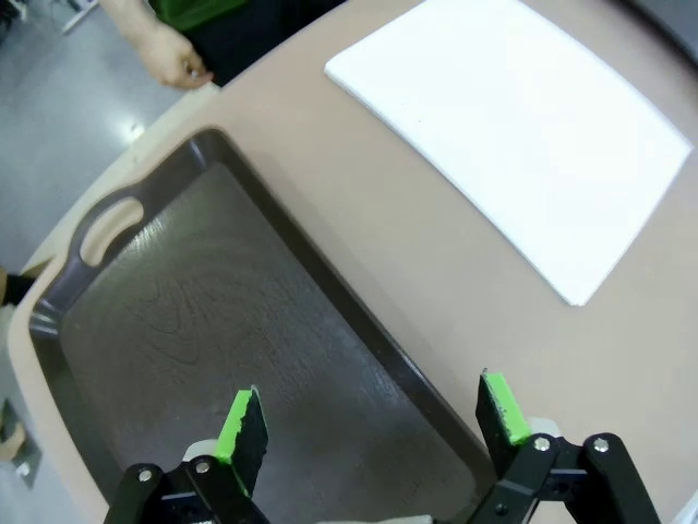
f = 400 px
How much distance separates the camera from the documents at pixel 524,131?
1: 52.0 cm 2: 17.5 cm 3: 30.2 cm
3
For this image, determine the depth of pixel 320,265.
1: 86.0 cm 2: 151.3 cm 3: 48.9 cm 4: 27.8 cm
4
How far is the documents at pixel 524,131 away from pixel 89,39?
1: 907.7 cm 2: 1697.9 cm 3: 485.3 cm 4: 259.4 cm
4
